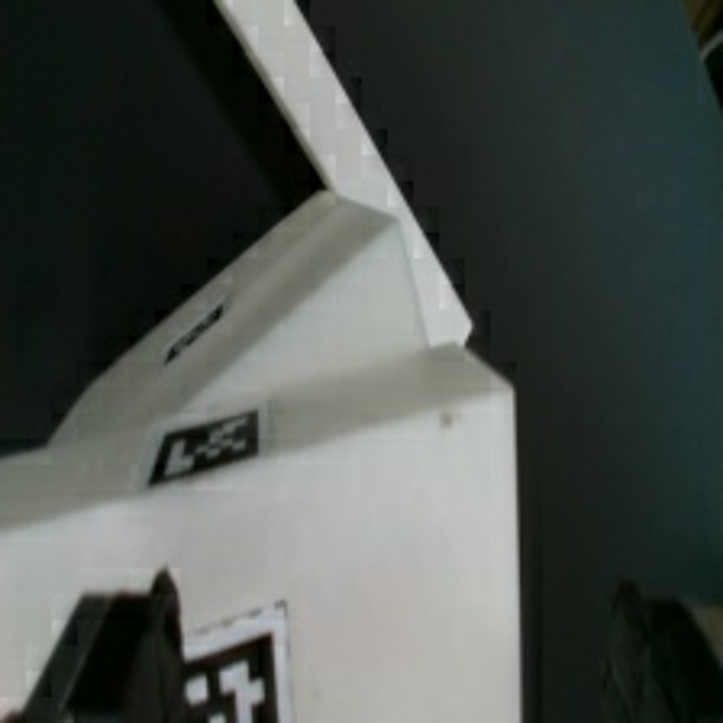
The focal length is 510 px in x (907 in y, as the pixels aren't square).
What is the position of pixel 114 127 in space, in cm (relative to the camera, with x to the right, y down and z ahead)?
(-11.2, -5.7, 22.7)

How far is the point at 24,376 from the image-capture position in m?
0.23

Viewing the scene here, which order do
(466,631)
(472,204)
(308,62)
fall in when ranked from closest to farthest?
(466,631), (308,62), (472,204)

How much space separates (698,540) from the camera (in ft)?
1.05

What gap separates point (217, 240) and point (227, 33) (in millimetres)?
53

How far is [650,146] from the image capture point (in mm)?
285

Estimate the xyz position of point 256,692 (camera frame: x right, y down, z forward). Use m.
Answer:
(-0.021, 0.036, 0.096)

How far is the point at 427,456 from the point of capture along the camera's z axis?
0.324 feet

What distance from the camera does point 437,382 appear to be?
0.360ft

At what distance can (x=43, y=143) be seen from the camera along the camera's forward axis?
0.728ft

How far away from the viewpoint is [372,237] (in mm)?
127

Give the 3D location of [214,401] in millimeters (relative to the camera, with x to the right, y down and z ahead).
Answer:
(-36, 6, 119)

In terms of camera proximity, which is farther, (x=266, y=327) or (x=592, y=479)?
(x=592, y=479)

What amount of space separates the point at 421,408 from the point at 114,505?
5.6 centimetres

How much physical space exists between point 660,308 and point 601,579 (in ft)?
0.32

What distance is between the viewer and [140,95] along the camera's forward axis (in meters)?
0.23

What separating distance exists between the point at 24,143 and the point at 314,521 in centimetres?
19.9

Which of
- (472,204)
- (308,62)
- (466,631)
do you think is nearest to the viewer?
(466,631)

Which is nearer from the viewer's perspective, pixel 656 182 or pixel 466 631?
pixel 466 631

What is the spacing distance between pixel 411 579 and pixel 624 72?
24.6 cm

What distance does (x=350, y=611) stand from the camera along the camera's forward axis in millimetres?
99

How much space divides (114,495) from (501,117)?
0.737 ft

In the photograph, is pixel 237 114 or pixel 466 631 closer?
pixel 466 631
